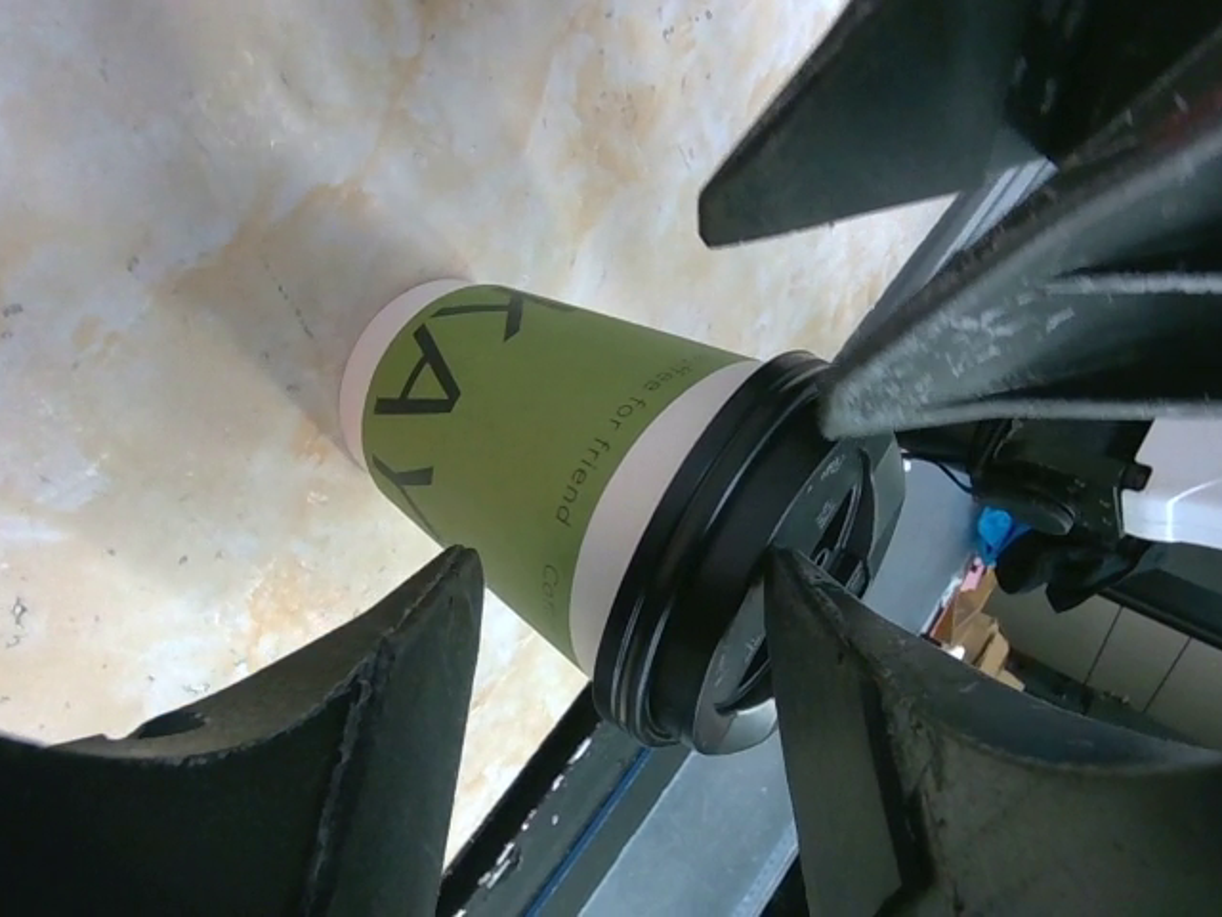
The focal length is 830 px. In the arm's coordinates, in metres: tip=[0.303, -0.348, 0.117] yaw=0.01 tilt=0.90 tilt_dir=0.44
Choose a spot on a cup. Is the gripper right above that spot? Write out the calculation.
Cup: at (543, 449)
Spot straight below the gripper: (620, 565)
Error right in the picture ≈ 0.006 m, ignoring height (the point only appears left of the landing spot because of the viewpoint)
Error up in the picture ≈ 0.012 m
Picture right, in the arm's axes = (cos(yaw), sin(yaw)) = (cos(0.01), sin(0.01)) = (1.000, 0.010)
Picture up, in the arm's axes = (-sin(yaw), cos(yaw)) = (-0.010, 1.000)
Move = error right * picture right + error up * picture up = 0.006 * (1.000, 0.010) + 0.012 * (-0.010, 1.000) = (0.006, 0.012) m
Goal = tip + move = (0.303, -0.348) + (0.006, 0.012) = (0.309, -0.336) m
Distance to move = sqrt(0.006^2 + 0.012^2) = 0.013 m
Lined up (within 0.02 m)? 0.013 < 0.02, so yes
